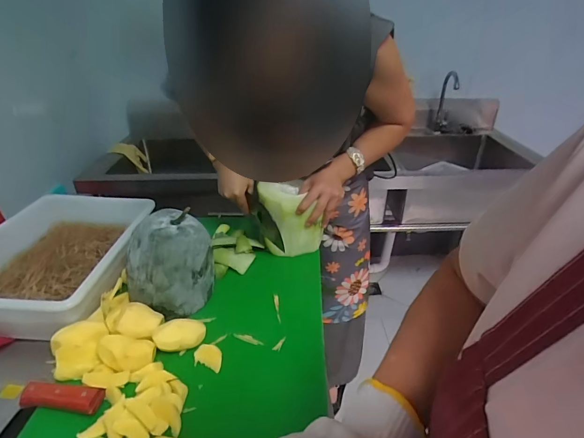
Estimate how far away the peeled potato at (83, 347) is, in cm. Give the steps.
Opposite edges: (79, 321), (79, 379)
True span ≈ 9.2 cm
Apparent span = 379 − 321 = 58 px
Focal length ≈ 350 px
Distance from the camera = focal length × true span ÷ apparent span = 350 × 9.2 ÷ 58 = 55.5 cm
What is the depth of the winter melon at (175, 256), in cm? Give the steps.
Opposite edges: (170, 208), (170, 319)
True span ≈ 20.5 cm
Apparent span = 319 − 208 = 111 px
Distance from the camera = focal length × true span ÷ apparent span = 350 × 20.5 ÷ 111 = 64.6 cm
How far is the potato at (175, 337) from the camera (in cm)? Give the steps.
Opposite edges: (152, 340), (206, 329)
True span ≈ 8.9 cm
Apparent span = √((206 − 152)² + (340 − 329)²) = 55 px
Distance from the camera = focal length × true span ÷ apparent span = 350 × 8.9 ÷ 55 = 56.6 cm
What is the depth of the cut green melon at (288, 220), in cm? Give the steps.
Opposite edges: (289, 184), (290, 257)
True span ≈ 16.3 cm
Apparent span = √((290 − 289)² + (257 − 184)²) = 73 px
Distance from the camera = focal length × true span ÷ apparent span = 350 × 16.3 ÷ 73 = 78.2 cm
